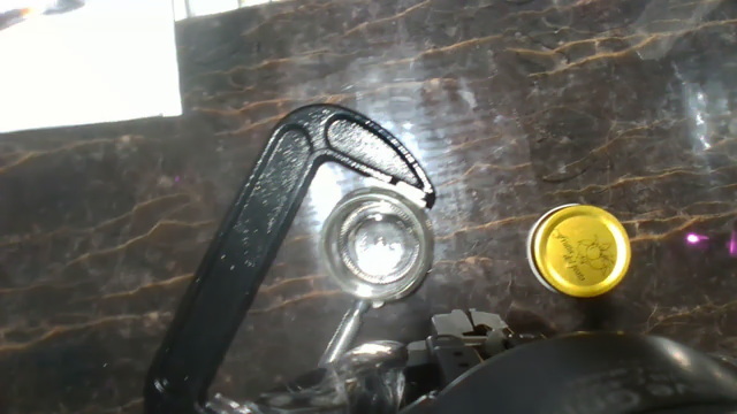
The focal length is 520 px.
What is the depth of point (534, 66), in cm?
41.6
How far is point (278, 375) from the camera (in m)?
0.413
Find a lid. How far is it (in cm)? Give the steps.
Pixel: (582, 253)
Edges: (535, 260), (627, 242)
Size in pixels = √((627 − 535)² + (260 − 242)²) = 94 px
Actual size ≈ 6.8 cm
Distance from the camera = focal length × actual size ÷ size in pixels = 520 × 6.8 ÷ 94 = 37.6 cm
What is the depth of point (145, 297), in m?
0.422
